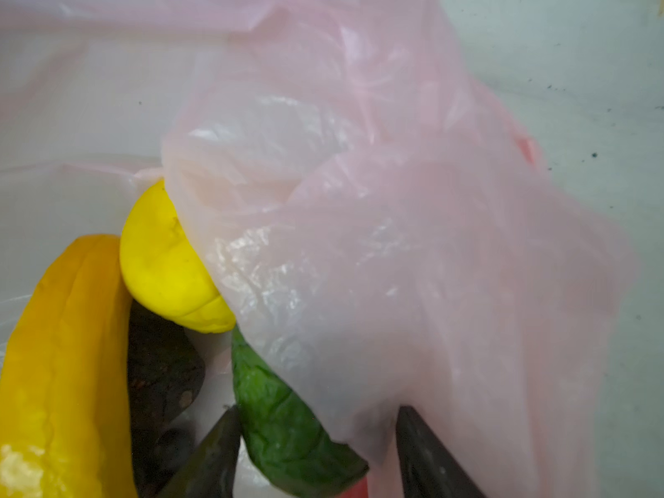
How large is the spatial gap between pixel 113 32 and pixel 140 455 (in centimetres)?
32.8

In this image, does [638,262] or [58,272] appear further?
[638,262]

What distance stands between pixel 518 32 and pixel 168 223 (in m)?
0.22

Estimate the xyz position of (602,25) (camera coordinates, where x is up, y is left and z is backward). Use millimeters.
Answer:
(117, -151, -170)

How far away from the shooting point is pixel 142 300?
0.11 metres

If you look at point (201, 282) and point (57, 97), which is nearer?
point (201, 282)

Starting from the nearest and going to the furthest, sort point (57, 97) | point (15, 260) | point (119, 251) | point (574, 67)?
point (119, 251) < point (574, 67) < point (15, 260) < point (57, 97)

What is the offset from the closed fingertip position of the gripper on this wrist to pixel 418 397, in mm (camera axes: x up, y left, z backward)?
(3, -37, -11)

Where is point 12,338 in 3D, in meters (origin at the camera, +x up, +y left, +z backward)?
(-0.027, 0.105, -0.085)

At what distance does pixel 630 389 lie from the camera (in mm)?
117

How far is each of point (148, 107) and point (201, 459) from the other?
0.24 metres

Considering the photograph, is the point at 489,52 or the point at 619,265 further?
the point at 489,52

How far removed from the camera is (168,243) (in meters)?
0.11

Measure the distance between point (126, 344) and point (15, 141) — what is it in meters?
0.27

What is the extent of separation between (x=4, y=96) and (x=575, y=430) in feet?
1.60

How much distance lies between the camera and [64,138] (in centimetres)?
22.8

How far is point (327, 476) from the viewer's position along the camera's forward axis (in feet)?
0.27

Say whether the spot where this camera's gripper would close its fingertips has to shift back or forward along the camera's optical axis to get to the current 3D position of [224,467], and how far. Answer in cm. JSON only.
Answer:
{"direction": "back", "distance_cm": 2.1}

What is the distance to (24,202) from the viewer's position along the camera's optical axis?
0.22 meters

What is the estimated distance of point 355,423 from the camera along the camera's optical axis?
0.09 meters

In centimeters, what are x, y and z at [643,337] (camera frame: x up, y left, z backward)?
(-3.5, -13.0, -12.2)

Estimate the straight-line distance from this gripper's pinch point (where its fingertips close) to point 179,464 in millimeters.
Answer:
89

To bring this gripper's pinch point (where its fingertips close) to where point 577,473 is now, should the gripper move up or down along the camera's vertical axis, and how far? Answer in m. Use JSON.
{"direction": "down", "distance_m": 0.028}

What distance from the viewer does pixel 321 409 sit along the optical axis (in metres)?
0.08

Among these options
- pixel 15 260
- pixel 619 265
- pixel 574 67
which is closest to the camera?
pixel 619 265

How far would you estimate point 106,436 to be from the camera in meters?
0.09

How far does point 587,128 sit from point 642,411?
0.12 m
